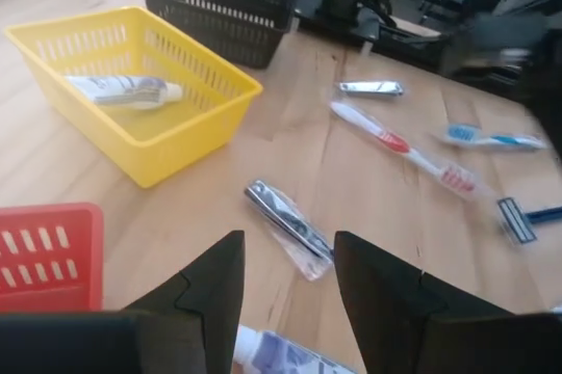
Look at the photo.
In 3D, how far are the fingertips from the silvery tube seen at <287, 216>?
About 4.9 inches straight-line.
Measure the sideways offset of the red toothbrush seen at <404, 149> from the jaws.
Just about 4.9 inches right.
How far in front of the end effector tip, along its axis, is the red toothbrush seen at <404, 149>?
Looks like 8.5 inches.
